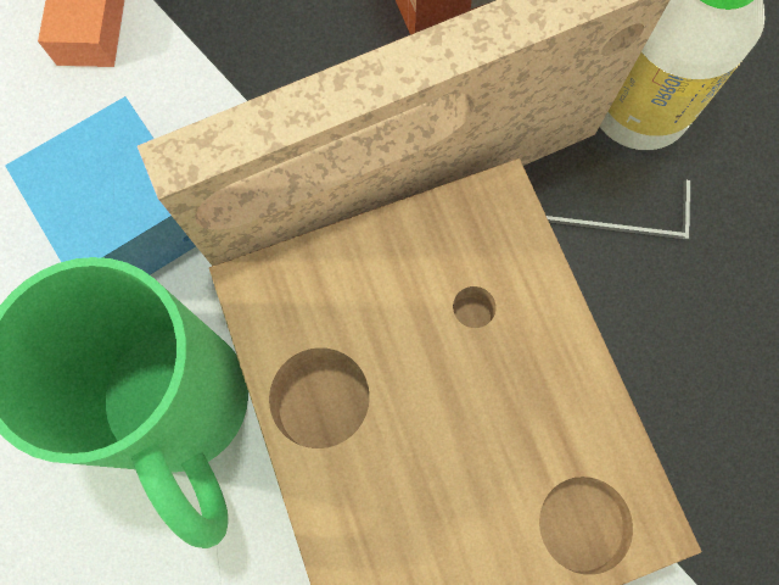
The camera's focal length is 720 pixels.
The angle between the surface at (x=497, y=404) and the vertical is 90°.
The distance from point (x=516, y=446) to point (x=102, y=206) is 202 millimeters.
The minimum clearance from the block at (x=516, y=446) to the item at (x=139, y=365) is 5 millimeters.
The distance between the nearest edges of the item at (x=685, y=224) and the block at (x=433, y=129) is 21 millimeters.
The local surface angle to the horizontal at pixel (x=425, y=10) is 90°.
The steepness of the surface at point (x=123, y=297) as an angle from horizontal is 90°.
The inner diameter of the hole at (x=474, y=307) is 18 millimeters.
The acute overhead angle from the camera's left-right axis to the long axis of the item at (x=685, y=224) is 8°.
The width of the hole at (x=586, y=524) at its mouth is 35 millimeters.
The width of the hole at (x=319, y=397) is 40 millimeters.
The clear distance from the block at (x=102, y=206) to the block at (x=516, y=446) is 31 millimeters.
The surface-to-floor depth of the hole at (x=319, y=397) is 26 millimeters.
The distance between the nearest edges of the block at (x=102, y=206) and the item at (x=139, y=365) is 25 millimeters.
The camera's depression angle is 74°.
